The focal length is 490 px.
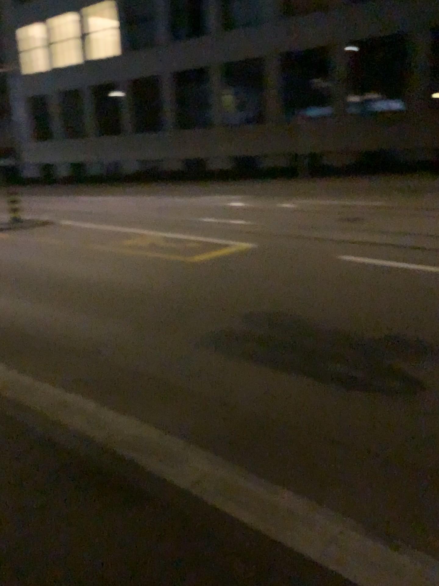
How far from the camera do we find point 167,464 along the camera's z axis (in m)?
2.59

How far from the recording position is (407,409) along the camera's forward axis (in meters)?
3.20

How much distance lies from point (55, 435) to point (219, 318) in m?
2.20

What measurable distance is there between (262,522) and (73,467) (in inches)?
41.4

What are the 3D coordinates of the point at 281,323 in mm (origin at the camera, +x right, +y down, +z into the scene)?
(583, 336, 4570)

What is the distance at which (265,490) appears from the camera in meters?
2.40

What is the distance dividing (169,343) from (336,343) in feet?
4.90

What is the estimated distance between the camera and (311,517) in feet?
7.21

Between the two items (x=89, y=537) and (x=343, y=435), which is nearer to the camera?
(x=89, y=537)

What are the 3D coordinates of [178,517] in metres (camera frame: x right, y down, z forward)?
(-0.18, 1.04, 2.23)

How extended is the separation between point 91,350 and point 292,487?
2478 millimetres

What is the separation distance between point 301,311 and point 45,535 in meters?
3.14

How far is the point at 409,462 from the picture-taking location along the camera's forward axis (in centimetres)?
272

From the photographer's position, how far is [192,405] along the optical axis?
11.2ft

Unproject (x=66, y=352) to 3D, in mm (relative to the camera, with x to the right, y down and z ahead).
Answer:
(-1347, 583, 4348)

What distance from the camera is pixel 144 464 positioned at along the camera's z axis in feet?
8.50

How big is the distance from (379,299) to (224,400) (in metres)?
2.16

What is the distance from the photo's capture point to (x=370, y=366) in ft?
12.0

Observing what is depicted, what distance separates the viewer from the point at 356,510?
2.31 m
